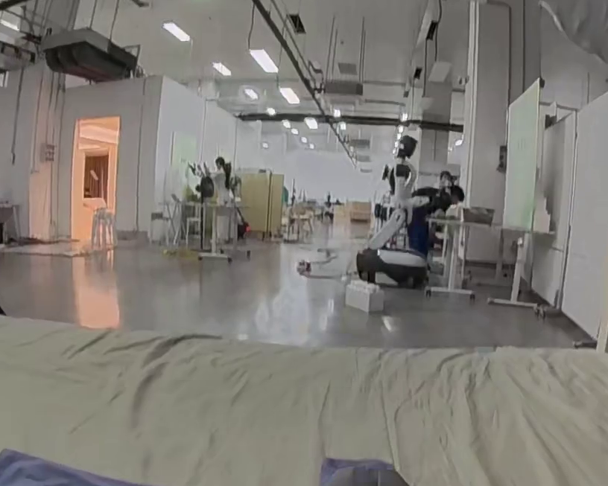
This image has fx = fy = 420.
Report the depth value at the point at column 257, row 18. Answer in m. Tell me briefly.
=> Depth: 6.63 metres.
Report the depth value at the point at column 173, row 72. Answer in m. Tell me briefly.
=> Depth: 7.31 metres.
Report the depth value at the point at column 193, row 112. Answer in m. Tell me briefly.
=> Depth: 7.44 metres.
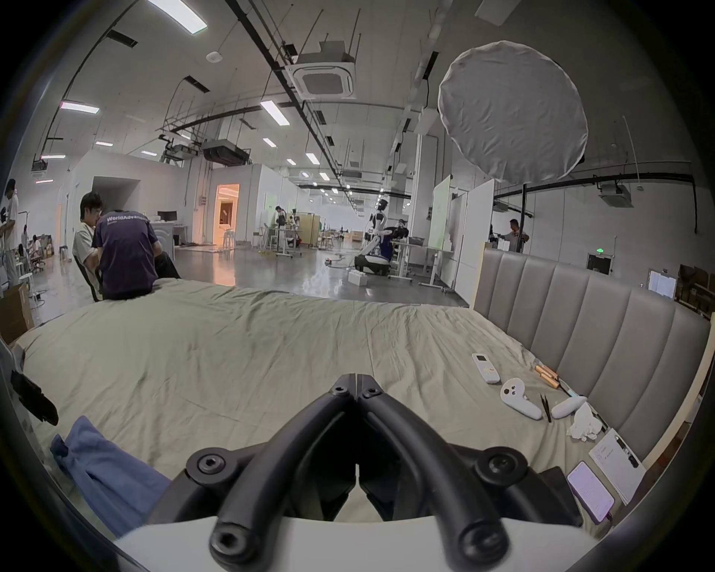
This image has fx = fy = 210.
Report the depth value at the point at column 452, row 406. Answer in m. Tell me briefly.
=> Depth: 0.39 metres.
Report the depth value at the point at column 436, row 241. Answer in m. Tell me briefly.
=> Depth: 3.88 metres.
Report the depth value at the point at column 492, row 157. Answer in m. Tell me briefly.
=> Depth: 0.88 metres.
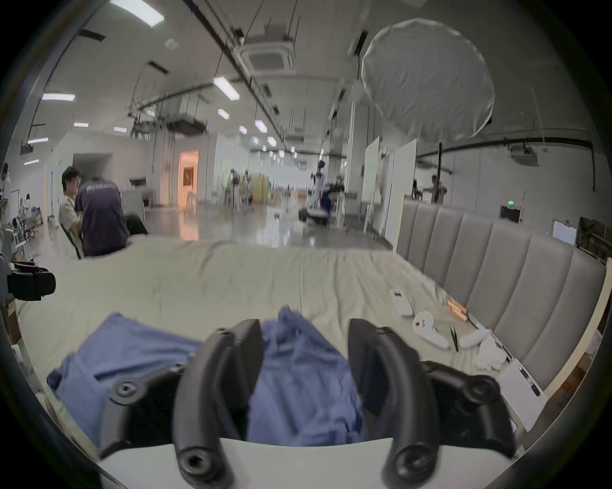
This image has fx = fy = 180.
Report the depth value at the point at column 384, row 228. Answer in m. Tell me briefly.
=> Depth: 3.37 metres.
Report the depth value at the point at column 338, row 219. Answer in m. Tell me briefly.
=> Depth: 4.42 metres.
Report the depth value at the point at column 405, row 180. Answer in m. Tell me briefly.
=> Depth: 2.44 metres.
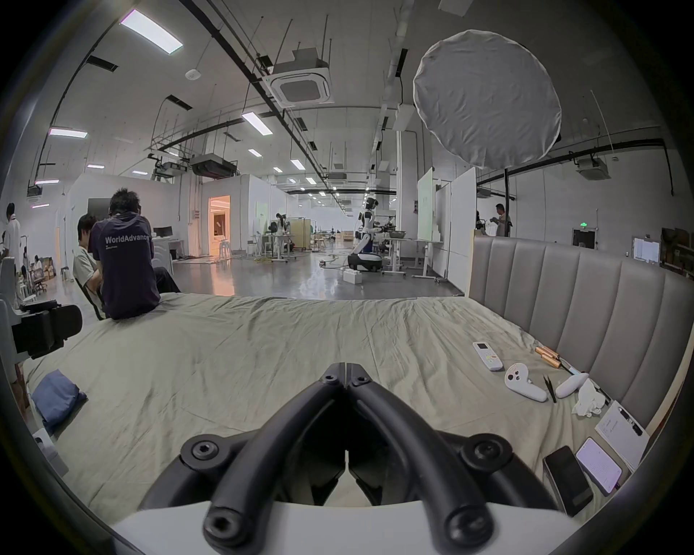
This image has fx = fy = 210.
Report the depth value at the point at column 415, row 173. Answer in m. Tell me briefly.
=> Depth: 5.18 metres.
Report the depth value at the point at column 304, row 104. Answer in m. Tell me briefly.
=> Depth: 2.78 metres.
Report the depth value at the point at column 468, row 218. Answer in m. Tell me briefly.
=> Depth: 2.39 metres.
